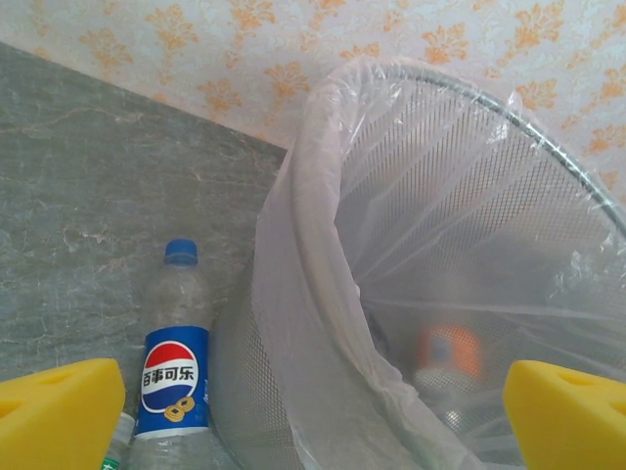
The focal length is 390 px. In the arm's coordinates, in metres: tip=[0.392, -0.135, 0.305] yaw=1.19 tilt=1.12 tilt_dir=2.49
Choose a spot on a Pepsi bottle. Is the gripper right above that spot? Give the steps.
Pepsi bottle: at (174, 362)
Going straight down, the gripper lands at: (154, 456)
Error right in the image ≈ -0.002 m
Error up in the image ≈ 0.063 m
Image right, in the arm's axes = (cos(yaw), sin(yaw)) = (cos(1.19), sin(1.19)) = (0.372, 0.928)
Image up, in the arm's axes = (-sin(yaw), cos(yaw)) = (-0.928, 0.372)
Move = error right * image right + error up * image up = -0.002 * (0.372, 0.928) + 0.063 * (-0.928, 0.372) = (-0.059, 0.022) m
Goal = tip + move = (0.392, -0.135) + (-0.059, 0.022) = (0.333, -0.113) m
Length of the move = sqrt((-0.059)^2 + 0.022^2) = 0.063 m
Lined up (within 0.02 m)? 0.063 >= 0.02, so no
